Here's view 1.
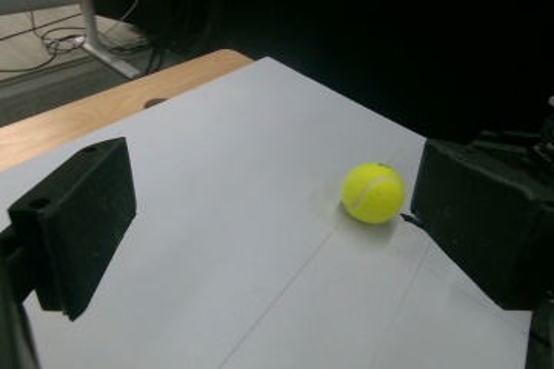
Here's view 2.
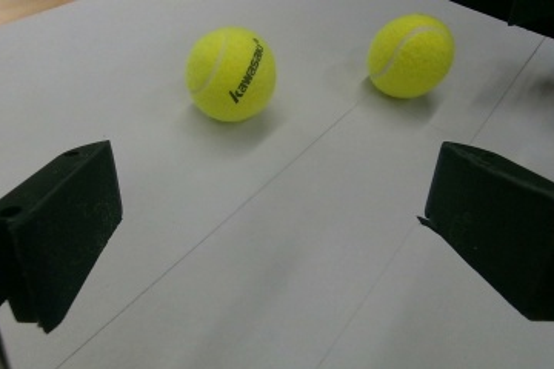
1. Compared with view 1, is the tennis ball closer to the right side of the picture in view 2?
No
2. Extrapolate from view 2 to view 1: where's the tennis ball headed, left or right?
Right
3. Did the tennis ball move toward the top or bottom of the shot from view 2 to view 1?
Bottom
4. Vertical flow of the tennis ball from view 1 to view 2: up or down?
Up
